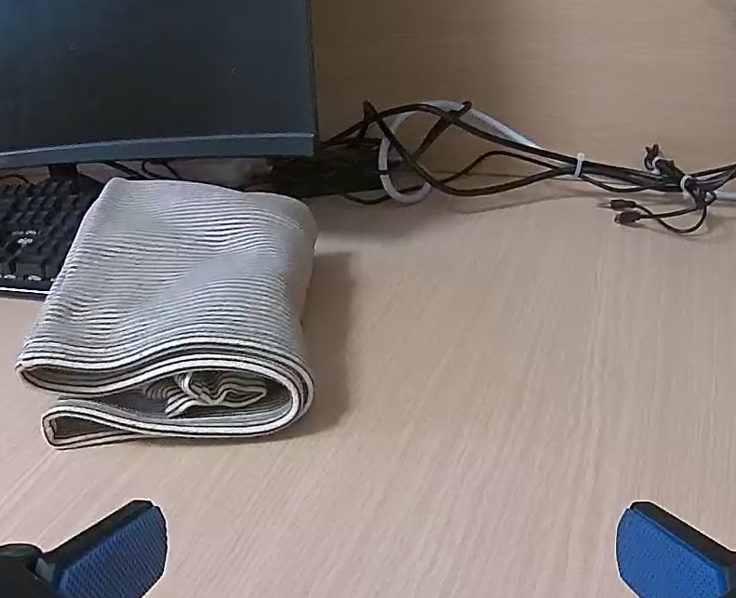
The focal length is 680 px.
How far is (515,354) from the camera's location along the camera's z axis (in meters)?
0.406

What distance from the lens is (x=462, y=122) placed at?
581 millimetres

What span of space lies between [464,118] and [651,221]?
0.636ft

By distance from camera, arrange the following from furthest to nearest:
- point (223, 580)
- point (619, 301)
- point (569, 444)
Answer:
point (619, 301) → point (569, 444) → point (223, 580)

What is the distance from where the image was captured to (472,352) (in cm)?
41.4

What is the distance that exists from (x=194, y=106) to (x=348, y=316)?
0.669ft

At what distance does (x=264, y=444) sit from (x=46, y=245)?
1.049ft

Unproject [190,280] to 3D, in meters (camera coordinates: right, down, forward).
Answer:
(-0.103, -0.012, 0.398)

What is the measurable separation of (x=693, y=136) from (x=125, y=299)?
0.499m

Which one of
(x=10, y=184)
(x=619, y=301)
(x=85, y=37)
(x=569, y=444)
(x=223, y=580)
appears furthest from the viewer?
(x=10, y=184)

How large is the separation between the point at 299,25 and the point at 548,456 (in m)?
0.324

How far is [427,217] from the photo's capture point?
0.599 metres

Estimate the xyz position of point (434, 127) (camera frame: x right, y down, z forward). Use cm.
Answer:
(6.0, -15.6, 61.9)

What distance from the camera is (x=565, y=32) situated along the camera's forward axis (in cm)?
58.3

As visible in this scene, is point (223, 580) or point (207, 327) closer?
point (223, 580)

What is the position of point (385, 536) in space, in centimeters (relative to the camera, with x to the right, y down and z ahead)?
(0.8, 10.4, 29.4)

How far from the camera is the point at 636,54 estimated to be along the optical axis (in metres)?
0.568

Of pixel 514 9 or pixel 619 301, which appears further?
pixel 514 9

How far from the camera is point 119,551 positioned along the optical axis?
11.1cm

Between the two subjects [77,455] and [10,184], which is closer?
[77,455]

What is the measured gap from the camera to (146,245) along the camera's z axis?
0.427 m

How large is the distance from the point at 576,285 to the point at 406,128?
0.232 m

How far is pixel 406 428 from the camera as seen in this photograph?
358mm
